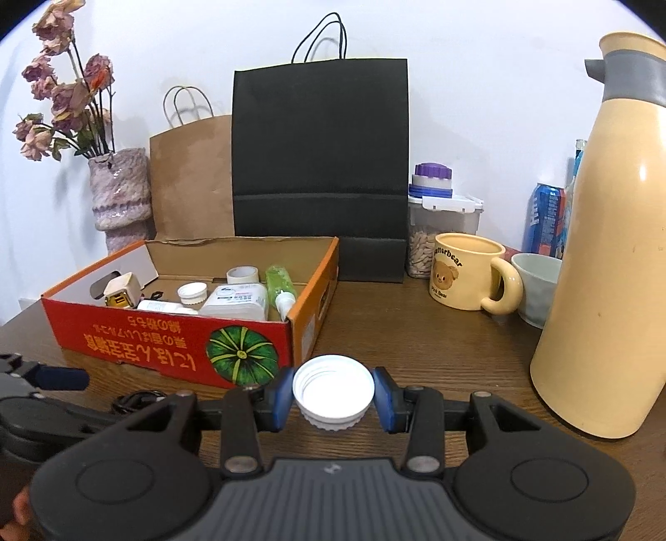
depth from camera for the surface at 268,135
Report lengths in cm.
It's 39.1 cm away.
Which has the larger depth value, the surface at 356,118 or the surface at 157,374?
Looks like the surface at 356,118.
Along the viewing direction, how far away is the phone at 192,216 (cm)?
I don't see the phone anywhere in the frame.
At which pixel can you see any paper bags, and how far away, in cm?
321,167, 40.2 cm
